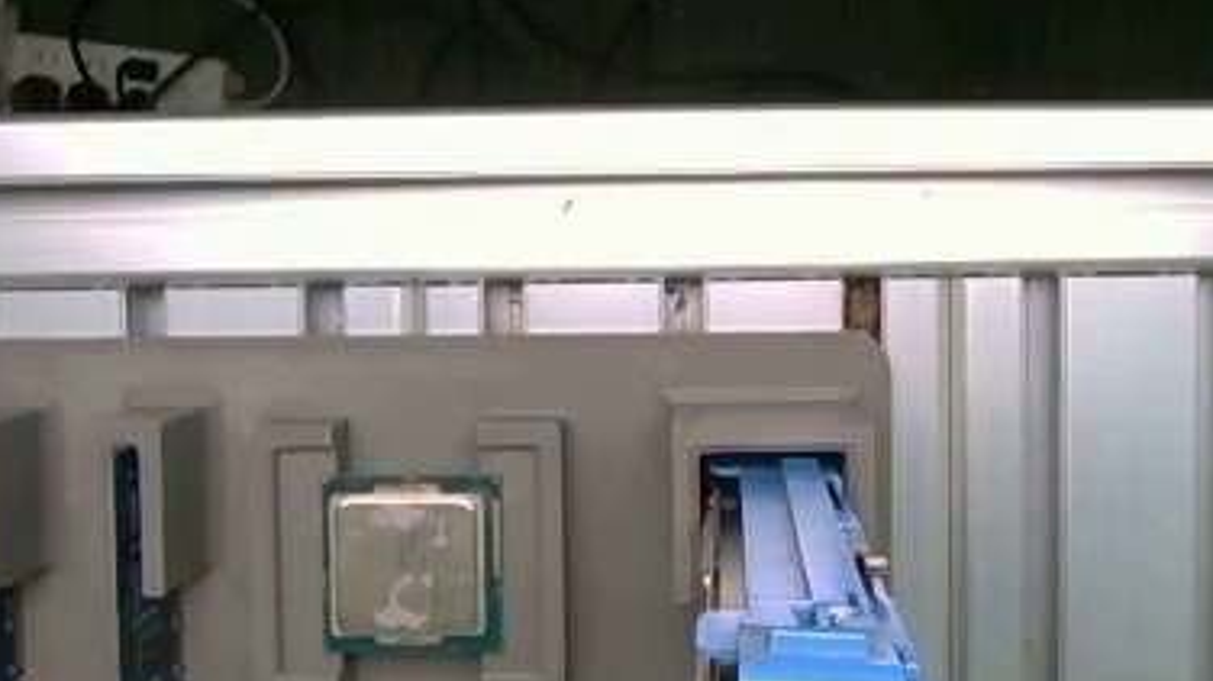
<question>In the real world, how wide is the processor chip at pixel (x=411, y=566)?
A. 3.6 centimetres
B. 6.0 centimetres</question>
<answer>A. 3.6 centimetres</answer>
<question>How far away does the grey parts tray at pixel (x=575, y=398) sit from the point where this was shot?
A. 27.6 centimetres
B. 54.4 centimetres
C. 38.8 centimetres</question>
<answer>A. 27.6 centimetres</answer>
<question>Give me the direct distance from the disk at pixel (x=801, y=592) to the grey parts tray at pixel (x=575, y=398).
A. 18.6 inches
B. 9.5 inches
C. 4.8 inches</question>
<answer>C. 4.8 inches</answer>
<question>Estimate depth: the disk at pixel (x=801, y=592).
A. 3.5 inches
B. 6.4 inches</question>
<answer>B. 6.4 inches</answer>
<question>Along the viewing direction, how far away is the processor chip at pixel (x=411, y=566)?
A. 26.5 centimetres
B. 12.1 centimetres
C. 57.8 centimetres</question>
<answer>A. 26.5 centimetres</answer>
